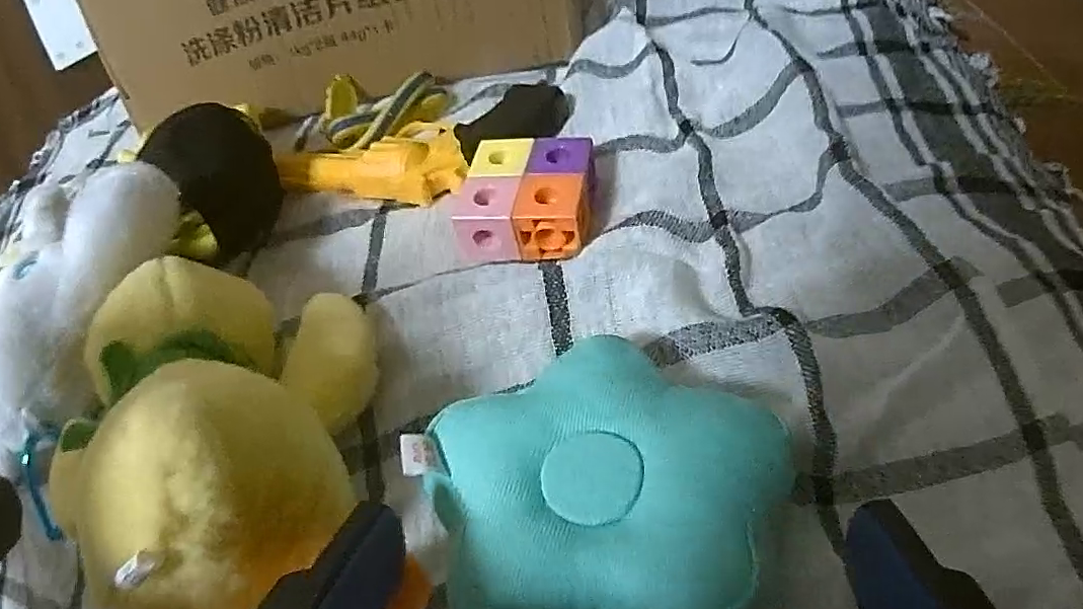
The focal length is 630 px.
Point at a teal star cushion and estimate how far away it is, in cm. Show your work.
Position in the image: (614, 493)
Endpoints: (433, 501), (787, 495)
Size in the image = √((787 - 433)² + (501 - 495)²) = 354 px
Physical size ≈ 7.2 cm
Distance from the camera = focal length × physical size / size in the image = 630 × 7.2 / 354 = 12.8 cm
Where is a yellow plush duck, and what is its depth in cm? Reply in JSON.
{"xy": [209, 453], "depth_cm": 9.0}
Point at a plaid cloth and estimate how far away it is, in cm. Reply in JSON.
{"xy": [969, 352], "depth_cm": 15.0}
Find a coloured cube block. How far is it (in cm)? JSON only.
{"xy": [528, 200], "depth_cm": 18.7}
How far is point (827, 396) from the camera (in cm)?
15.0
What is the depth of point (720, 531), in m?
0.113
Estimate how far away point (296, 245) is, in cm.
20.8
